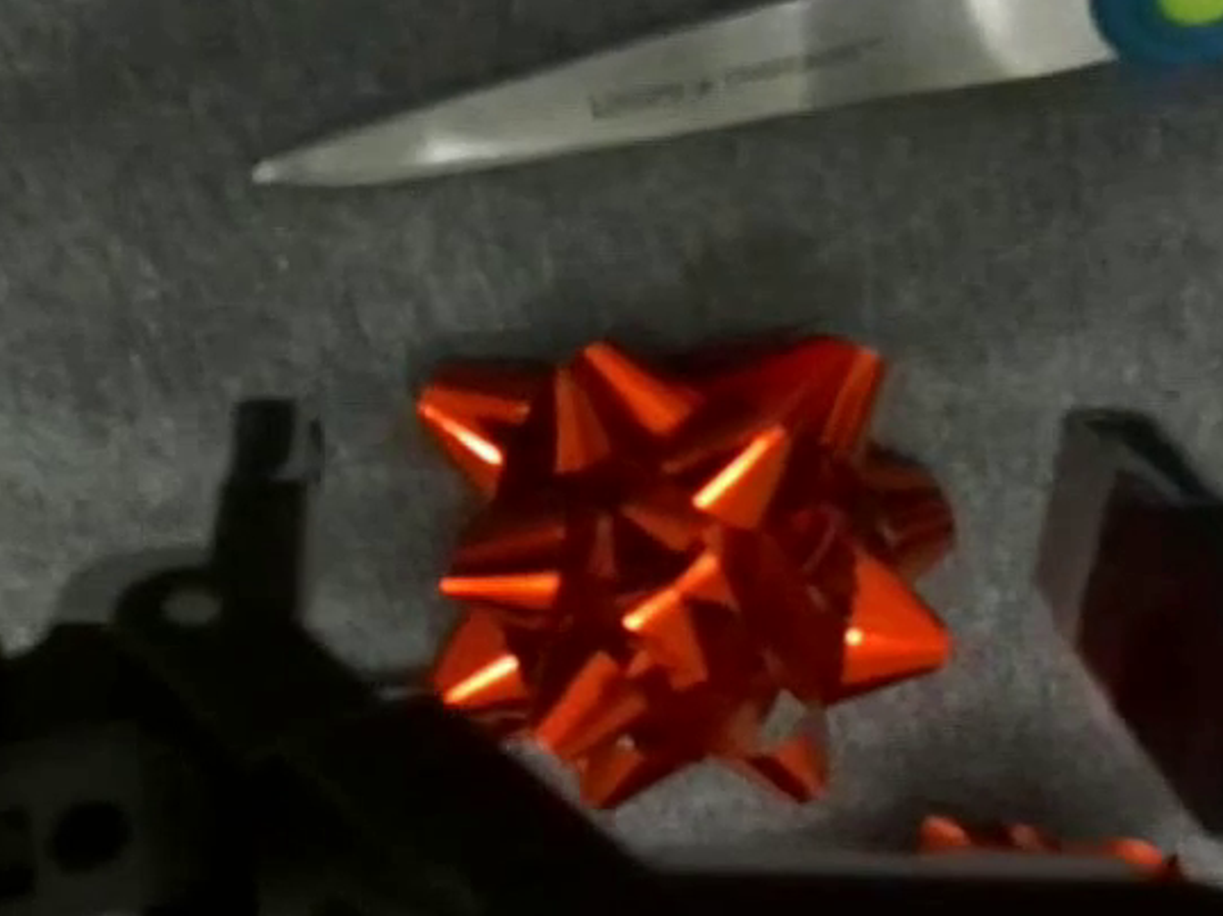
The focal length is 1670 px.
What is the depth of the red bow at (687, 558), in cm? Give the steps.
Real span ≈ 4.5 cm
Opposite edges: (681, 355), (695, 763)
Apparent span = sqrt((695 - 681)^2 + (763 - 355)^2) = 408 px
Distance = focal length * real span / apparent span = 1670 * 4.5 / 408 = 18.4 cm
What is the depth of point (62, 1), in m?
0.167
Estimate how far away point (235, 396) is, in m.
0.194
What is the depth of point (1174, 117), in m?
0.180
